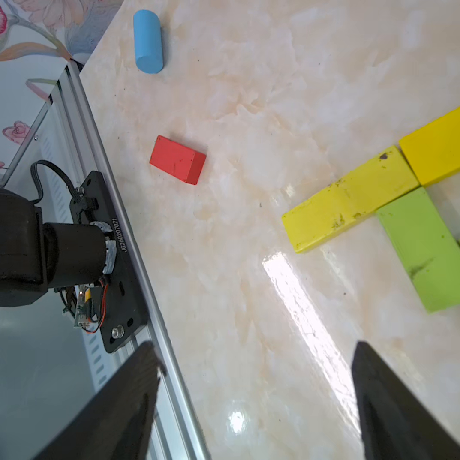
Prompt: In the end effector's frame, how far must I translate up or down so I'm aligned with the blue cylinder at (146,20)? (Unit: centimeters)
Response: 11.2 up

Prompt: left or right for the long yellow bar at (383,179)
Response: right

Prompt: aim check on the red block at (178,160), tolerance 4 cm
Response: No.

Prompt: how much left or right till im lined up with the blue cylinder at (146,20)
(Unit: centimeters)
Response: 12.9 left

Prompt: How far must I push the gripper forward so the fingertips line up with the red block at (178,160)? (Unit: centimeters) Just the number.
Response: 20.3

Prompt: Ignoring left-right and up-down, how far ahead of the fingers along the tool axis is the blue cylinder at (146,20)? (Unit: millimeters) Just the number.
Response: 307

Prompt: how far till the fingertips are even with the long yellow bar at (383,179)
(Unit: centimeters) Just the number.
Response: 10.4

